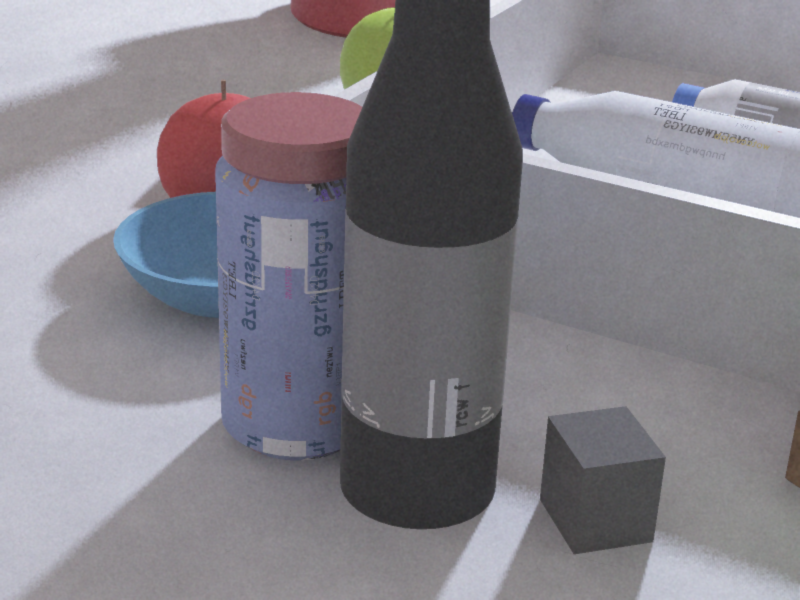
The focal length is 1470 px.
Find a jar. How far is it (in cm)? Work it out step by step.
Pixel: (283, 271)
Edges: (268, 456), (291, 92)
Apparent size = sqrt((291 - 268)^2 + (456 - 92)^2) = 365 px
True size: about 14.0 cm
Depth = focal length * true size / apparent size = 1470 * 14.0 / 365 = 56.4 cm
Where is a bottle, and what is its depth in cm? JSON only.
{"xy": [669, 146], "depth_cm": 76.3}
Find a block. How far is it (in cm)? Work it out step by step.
Pixel: (601, 479)
Edges: (594, 410), (611, 548)
Apparent size = sqrt((611 - 594)^2 + (548 - 410)^2) = 139 px
True size: about 5.0 cm
Depth = focal length * true size / apparent size = 1470 * 5.0 / 139 = 52.9 cm
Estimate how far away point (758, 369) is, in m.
0.64
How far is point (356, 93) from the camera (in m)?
0.72
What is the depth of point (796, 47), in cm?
95.2
